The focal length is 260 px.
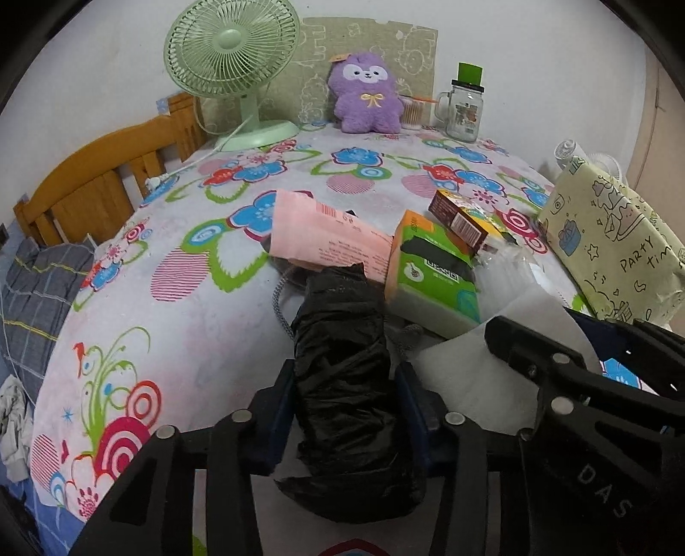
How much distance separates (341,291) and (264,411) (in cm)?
6.1

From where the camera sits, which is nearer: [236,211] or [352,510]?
[352,510]

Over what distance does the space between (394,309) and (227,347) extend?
0.10 meters

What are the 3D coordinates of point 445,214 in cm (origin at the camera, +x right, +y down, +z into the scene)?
(7.9, -6.7, 19.1)

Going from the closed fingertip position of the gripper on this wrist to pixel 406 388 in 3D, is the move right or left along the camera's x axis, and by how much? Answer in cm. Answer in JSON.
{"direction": "right", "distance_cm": 2.3}

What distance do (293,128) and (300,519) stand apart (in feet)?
1.84

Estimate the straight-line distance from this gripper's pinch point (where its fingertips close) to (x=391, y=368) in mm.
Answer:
24

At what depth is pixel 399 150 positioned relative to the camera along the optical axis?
0.37m

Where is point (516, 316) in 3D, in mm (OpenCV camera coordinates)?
(84, 9, 110)

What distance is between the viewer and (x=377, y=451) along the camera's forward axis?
0.08 metres

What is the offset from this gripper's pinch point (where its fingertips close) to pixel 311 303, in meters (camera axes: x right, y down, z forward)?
(-0.014, -0.033, -0.016)

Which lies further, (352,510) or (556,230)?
(556,230)

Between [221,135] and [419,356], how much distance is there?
21.90 inches

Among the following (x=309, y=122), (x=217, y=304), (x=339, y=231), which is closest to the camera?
(x=339, y=231)

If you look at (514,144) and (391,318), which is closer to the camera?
(391,318)

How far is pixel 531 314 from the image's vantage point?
0.11 m

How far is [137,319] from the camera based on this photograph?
15.0 cm

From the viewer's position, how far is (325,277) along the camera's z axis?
0.12 m

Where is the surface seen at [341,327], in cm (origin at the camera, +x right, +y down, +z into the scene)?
(-0.2, 1.2, 10.8)

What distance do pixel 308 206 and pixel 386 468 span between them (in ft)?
0.40

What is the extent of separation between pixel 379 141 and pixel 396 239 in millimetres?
342

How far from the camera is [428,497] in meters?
0.09

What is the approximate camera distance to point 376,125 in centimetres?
42.9

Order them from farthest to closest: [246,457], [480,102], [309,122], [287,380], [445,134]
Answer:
[309,122], [445,134], [480,102], [287,380], [246,457]

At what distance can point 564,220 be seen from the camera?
0.590 feet

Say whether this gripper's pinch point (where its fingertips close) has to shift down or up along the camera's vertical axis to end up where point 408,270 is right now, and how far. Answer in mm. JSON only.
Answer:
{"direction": "up", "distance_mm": 49}

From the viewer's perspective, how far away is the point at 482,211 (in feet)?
0.66
